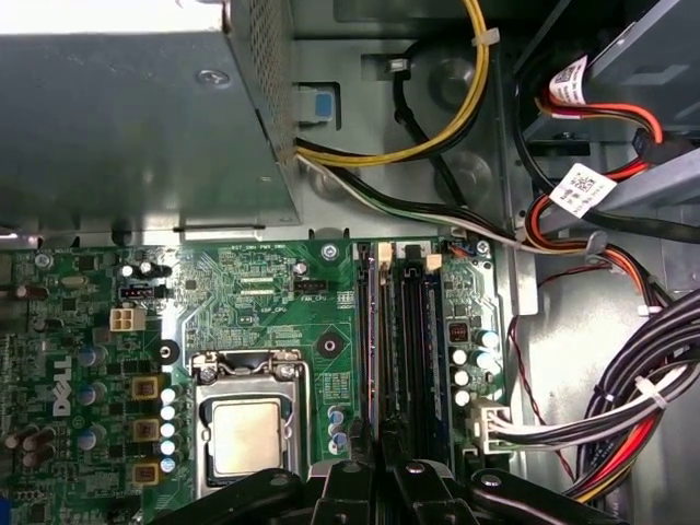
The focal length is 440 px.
(1) What depth would a depth sensor at the camera report for the processor socket in m? Tell me briefly.
Solution: Somewhere near 0.190 m.
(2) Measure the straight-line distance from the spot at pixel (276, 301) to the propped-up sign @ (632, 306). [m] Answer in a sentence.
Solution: No propped-up sign in view, so I can't say.
